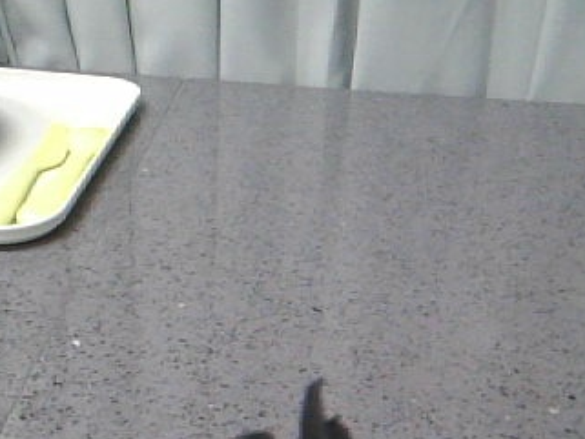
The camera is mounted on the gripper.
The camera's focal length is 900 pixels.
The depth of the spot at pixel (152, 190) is 56.0 cm.
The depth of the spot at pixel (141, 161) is 60.0 cm.
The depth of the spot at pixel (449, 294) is 46.7 cm.
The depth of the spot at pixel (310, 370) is 40.0 cm.
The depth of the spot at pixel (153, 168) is 59.2 cm.
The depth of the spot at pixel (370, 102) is 73.4 cm.
